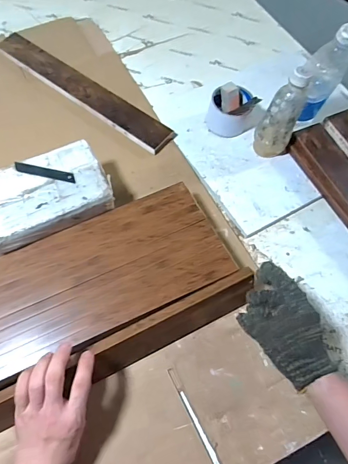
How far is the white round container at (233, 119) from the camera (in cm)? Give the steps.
Edges: (230, 83), (230, 138)
True span ≈ 10.6 cm
Apparent span = 138 − 83 = 55 px
Focal length ≈ 350 px
Distance = focal length × true span / apparent span = 350 × 10.6 / 55 = 67.5 cm
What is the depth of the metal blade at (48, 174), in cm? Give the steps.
Edges: (14, 166), (75, 179)
True span ≈ 9.7 cm
Apparent span = √((75 − 14)² + (179 − 166)²) = 62 px
Distance = focal length × true span / apparent span = 350 × 9.7 / 62 = 54.8 cm
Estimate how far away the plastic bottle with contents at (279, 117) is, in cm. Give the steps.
Edges: (304, 67), (262, 157)
True span ≈ 17.4 cm
Apparent span = √((304 − 262)² + (157 − 67)²) = 99 px
Distance = focal length × true span / apparent span = 350 × 17.4 / 99 = 61.5 cm
